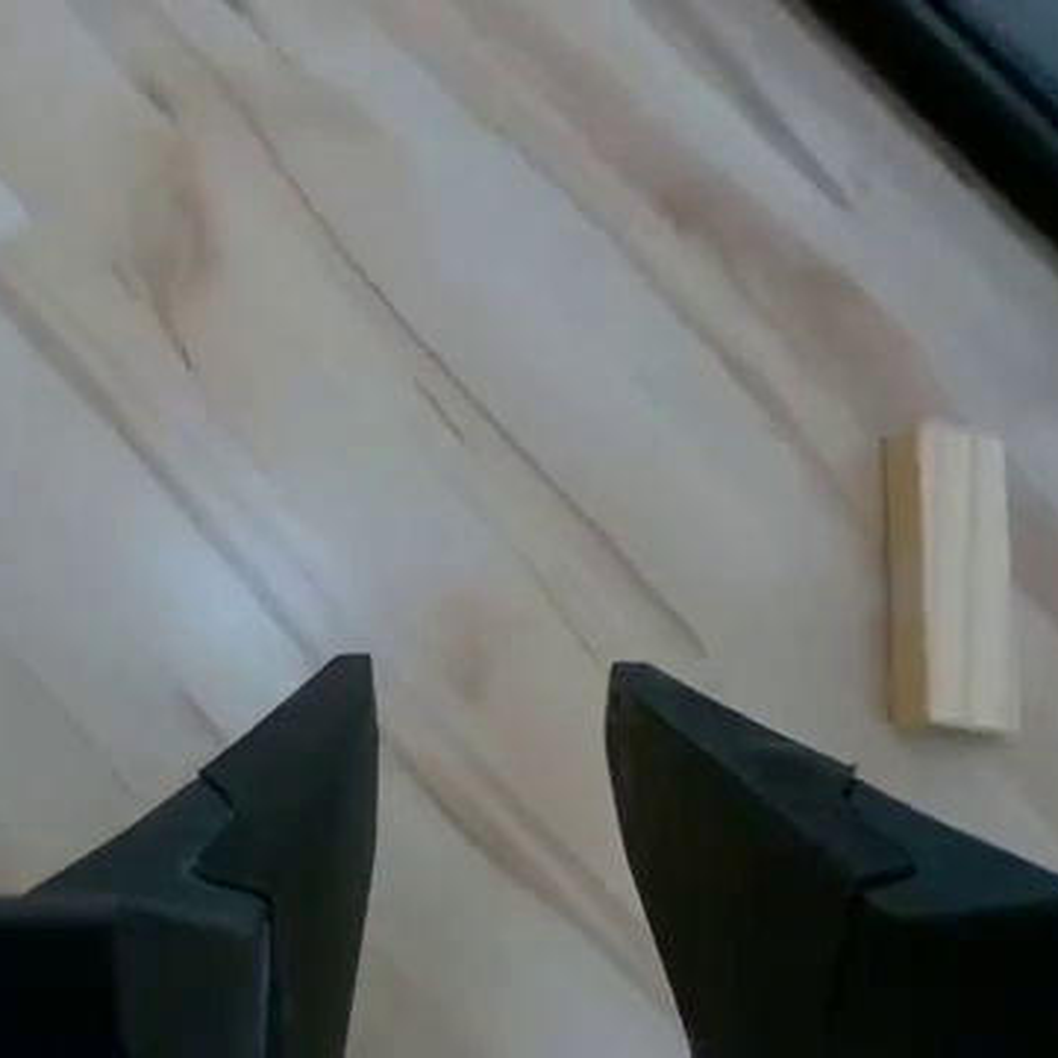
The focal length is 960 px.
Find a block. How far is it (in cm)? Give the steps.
Location: (944, 480)
Endpoints: (939, 423), (956, 726)
Apparent span = sqrt((956 - 939)^2 + (726 - 423)^2) = 303 px
Physical span ≈ 7.8 cm
Distance = focal length * physical span / apparent span = 960 * 7.8 / 303 = 24.7 cm
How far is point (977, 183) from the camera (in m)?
0.282
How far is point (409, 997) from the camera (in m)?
0.191
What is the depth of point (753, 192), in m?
0.266
